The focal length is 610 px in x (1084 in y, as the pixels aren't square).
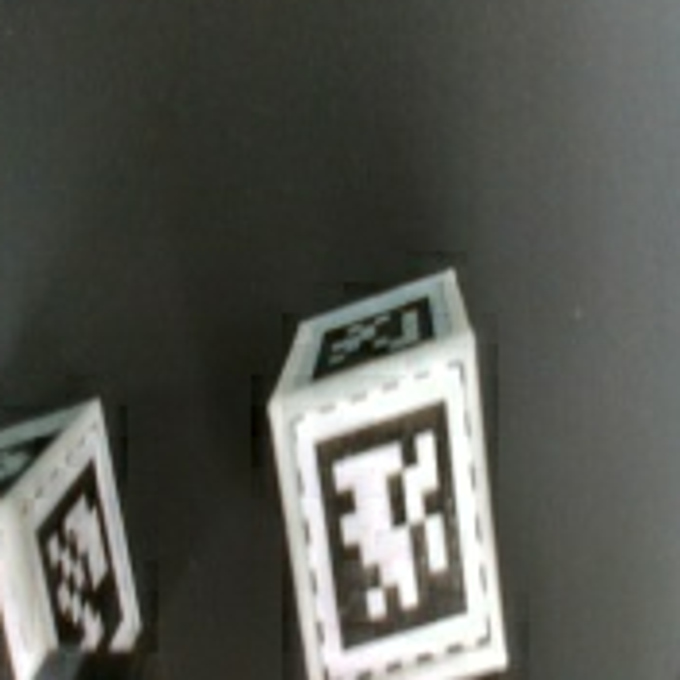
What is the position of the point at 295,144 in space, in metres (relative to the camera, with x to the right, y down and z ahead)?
(-0.008, -0.020, 0.115)

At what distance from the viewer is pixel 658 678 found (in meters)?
0.122

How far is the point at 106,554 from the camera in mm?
121

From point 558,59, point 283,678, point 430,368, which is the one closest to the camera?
point 430,368

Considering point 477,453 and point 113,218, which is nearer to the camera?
point 477,453

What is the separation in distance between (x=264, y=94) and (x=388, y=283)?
1.19 inches

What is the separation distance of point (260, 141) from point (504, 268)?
4.8 cm

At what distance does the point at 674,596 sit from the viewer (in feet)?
0.393

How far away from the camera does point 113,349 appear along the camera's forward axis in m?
0.123

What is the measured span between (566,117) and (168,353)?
8.0 centimetres

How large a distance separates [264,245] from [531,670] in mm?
73

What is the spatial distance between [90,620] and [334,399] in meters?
0.056

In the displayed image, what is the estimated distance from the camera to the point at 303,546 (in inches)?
3.66

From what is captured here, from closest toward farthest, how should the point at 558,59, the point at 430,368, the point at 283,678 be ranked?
1. the point at 430,368
2. the point at 558,59
3. the point at 283,678

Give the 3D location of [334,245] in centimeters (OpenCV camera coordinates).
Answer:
(-0.1, -1.0, 11.7)

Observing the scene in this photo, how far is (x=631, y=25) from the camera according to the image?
107 millimetres

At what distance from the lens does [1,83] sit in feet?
0.387

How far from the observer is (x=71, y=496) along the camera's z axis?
113mm

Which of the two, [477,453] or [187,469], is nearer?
[477,453]

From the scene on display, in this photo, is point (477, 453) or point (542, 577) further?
point (542, 577)

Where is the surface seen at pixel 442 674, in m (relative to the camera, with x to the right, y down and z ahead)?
(0.016, 0.029, 0.094)

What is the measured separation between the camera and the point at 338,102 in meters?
0.113
